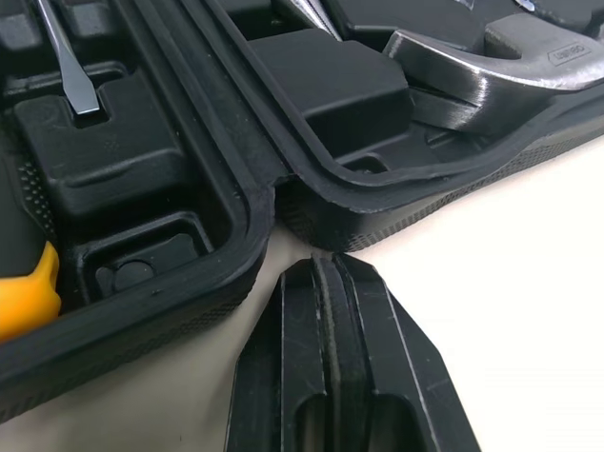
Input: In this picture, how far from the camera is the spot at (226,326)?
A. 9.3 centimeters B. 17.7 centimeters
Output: A. 9.3 centimeters
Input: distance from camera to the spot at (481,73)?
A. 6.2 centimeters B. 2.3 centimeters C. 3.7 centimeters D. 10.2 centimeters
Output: D. 10.2 centimeters
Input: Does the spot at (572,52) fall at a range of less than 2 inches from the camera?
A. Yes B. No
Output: B. No
